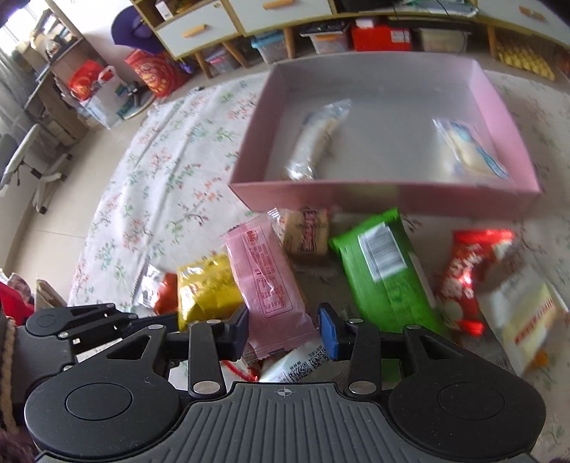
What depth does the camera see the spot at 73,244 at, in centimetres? 101.5
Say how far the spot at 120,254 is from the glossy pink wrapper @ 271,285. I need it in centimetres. 25.8
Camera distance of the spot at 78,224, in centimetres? 106.6
